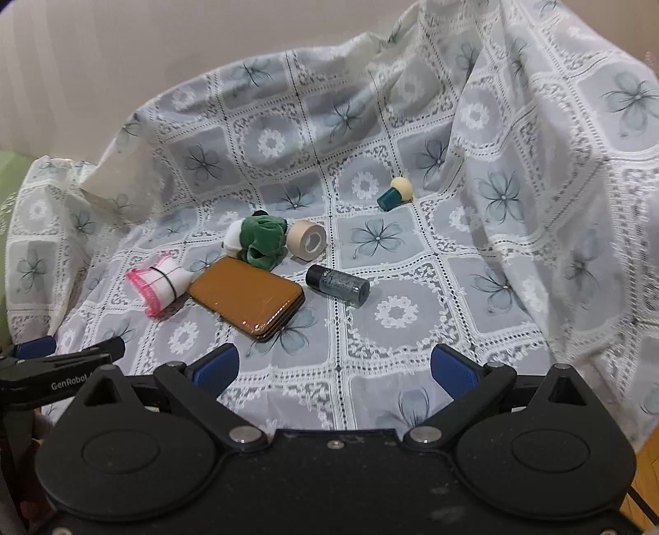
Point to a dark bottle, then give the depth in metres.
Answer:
(338, 285), 0.322 metres

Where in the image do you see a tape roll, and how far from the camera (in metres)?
[307, 240], 0.381 metres

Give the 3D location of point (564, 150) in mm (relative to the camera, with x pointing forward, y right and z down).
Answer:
(193, 191, -103)

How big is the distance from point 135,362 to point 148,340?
0.034m

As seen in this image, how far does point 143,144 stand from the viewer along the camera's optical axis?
423 mm

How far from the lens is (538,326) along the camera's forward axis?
0.812 ft

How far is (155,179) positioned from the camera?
480 mm

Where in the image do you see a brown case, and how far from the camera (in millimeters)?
[247, 298], 332 millimeters

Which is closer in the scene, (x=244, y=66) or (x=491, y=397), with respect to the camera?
(x=491, y=397)

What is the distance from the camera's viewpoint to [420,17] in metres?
0.321

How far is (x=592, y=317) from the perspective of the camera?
0.169 metres

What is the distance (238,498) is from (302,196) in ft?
1.650

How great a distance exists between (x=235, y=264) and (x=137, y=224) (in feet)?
1.138

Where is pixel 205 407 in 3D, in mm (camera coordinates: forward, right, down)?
(65, -32, 33)

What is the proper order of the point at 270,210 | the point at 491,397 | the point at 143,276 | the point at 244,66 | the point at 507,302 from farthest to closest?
the point at 270,210 > the point at 244,66 > the point at 143,276 > the point at 507,302 > the point at 491,397

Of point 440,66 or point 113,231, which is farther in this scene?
point 113,231

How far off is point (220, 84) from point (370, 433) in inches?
20.12

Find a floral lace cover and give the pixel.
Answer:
(396, 313)

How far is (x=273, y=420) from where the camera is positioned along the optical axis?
23.5 centimetres

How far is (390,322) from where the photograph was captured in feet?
0.983

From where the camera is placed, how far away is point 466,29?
1.093 feet
